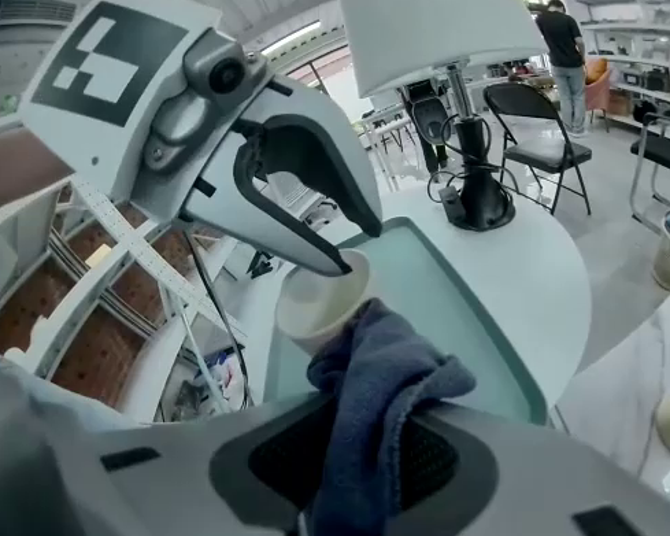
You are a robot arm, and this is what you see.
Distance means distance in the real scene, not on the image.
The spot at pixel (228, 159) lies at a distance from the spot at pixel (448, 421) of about 15 centimeters.
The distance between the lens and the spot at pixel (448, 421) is 6 centimeters.
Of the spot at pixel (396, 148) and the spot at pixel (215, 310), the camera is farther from the spot at pixel (396, 148).
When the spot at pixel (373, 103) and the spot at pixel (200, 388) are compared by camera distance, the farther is the spot at pixel (373, 103).
